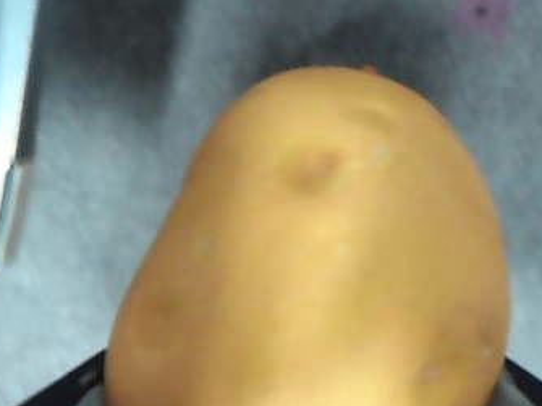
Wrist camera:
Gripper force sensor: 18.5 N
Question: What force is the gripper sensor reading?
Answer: 18.5 N

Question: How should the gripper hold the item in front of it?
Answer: Grip it firmly but gently on both sides, so it doesn't slip or bruise.

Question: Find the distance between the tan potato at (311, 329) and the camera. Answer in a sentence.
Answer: The tan potato at (311, 329) appears at a camera distance of 9.2 centimeters.

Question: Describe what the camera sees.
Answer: A smooth, yellowish-brown potato fills much of the view, with a few shallow dents on its skin. Behind it is a blurry grey surface, with a small pinkish patch at the top right and a pale, shiny edge at the left. Dark parts show at the two lower corners, on either side of the potato.

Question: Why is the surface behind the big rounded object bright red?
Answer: It isn't red; it's grey.

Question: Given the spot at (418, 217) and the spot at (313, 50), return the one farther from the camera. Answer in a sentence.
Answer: Out of the spot at (418, 217) and the spot at (313, 50), the one further from the camera is the spot at (313, 50).

